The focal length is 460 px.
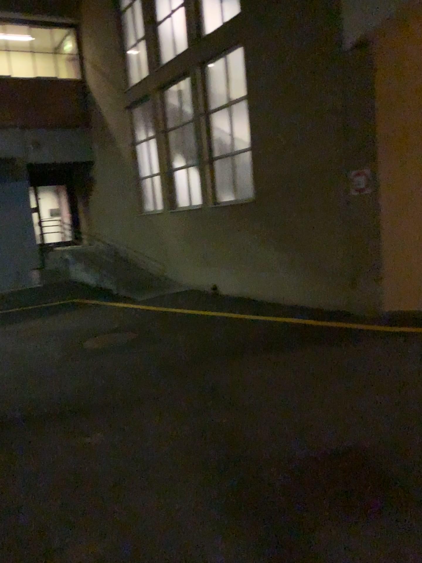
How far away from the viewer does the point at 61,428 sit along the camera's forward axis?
3.77 m

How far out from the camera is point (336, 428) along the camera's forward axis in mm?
3271

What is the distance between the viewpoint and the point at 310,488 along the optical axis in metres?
2.60

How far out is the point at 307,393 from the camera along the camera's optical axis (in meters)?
3.93

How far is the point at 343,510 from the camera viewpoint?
2379mm

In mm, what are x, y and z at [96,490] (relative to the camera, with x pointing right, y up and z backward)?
(-680, -1289, -2787)

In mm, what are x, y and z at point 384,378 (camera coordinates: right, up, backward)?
(1540, -907, -4098)

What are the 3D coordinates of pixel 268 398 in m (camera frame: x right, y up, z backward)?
(0.49, -1.04, -3.94)

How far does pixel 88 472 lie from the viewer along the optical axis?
3010 millimetres

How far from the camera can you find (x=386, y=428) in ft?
10.5

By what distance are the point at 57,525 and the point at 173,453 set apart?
886 millimetres

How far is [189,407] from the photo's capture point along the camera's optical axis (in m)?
3.92

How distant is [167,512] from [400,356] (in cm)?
303

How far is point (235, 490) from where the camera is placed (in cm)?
263
